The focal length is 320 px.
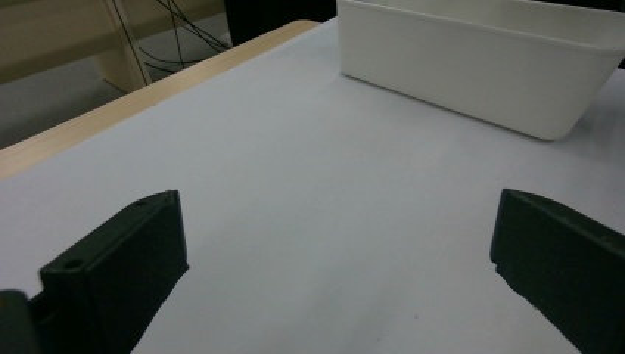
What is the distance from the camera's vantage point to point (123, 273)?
61 mm

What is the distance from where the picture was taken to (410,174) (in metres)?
0.290

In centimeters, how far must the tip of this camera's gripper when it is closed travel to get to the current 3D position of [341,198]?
15.7

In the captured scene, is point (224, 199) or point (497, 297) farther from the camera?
point (224, 199)

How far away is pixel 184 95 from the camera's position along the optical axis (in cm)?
40.3

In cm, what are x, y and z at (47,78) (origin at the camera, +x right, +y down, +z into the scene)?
(-160.7, -59.7, 192.5)

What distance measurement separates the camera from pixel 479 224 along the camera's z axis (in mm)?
247

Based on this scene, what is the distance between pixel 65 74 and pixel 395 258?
2465 mm

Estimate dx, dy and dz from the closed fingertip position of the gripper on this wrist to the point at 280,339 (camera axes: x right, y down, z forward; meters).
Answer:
(-0.028, 0.088, 0.073)

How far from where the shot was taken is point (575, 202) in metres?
0.262

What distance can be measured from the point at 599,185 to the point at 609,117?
0.128m

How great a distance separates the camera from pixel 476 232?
0.242m

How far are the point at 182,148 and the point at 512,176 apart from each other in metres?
0.314

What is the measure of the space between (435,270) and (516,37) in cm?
21.5

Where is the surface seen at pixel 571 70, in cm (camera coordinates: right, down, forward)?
(21.6, -8.9, 26.5)

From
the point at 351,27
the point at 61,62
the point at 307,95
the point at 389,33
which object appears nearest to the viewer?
the point at 389,33

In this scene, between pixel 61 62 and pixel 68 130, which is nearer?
pixel 68 130

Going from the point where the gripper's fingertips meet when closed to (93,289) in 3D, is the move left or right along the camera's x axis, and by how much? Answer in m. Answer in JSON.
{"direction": "left", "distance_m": 0.047}

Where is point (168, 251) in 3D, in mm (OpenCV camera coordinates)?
(-34, 18, 76)

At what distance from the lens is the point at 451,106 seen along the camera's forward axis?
1.149ft

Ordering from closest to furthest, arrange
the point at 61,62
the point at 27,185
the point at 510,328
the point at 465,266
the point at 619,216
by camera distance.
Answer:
the point at 510,328 → the point at 465,266 → the point at 619,216 → the point at 27,185 → the point at 61,62

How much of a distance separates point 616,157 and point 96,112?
582 millimetres

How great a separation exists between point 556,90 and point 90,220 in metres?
0.408

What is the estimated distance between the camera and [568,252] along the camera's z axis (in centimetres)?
6.9

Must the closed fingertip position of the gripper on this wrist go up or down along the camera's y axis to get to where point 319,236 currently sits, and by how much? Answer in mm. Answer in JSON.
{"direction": "down", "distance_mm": 37}

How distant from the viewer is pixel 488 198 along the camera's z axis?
0.878 feet

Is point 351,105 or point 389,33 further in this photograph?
point 351,105
